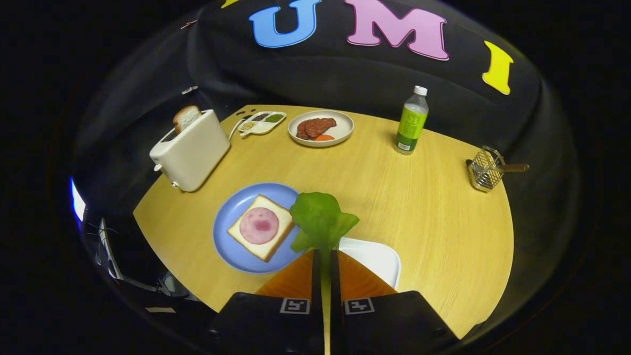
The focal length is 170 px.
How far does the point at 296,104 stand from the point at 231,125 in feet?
0.970

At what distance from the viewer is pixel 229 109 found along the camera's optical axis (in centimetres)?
85.7

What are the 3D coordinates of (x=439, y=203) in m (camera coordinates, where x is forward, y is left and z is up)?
(0.304, -0.267, -0.062)

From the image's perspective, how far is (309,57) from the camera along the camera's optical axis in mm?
501

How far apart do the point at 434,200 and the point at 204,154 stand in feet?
1.866

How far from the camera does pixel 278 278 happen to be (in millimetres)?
93

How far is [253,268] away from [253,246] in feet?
0.142

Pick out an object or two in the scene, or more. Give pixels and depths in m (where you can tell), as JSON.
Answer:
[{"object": "small divided condiment dish", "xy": [262, 122], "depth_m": 0.566}, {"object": "round pink ham slice", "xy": [259, 225], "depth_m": 0.272}, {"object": "leafy greens", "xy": [320, 217]}, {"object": "wooden handle", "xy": [516, 168]}, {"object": "white tray", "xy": [376, 258], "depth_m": 0.240}, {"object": "blue plate", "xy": [224, 227], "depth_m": 0.288}]

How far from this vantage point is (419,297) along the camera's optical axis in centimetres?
5.3

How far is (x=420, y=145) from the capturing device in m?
0.453

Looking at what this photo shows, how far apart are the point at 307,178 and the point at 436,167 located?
34.1cm

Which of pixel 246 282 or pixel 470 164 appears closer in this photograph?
pixel 246 282

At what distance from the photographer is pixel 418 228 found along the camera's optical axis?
274mm

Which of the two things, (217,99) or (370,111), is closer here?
(370,111)

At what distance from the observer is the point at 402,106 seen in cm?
53.8

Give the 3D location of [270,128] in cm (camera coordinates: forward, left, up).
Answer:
(53.1, 14.6, 18.2)

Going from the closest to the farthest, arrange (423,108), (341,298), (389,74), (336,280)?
(341,298) → (336,280) → (423,108) → (389,74)

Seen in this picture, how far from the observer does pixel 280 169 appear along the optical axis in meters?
0.414
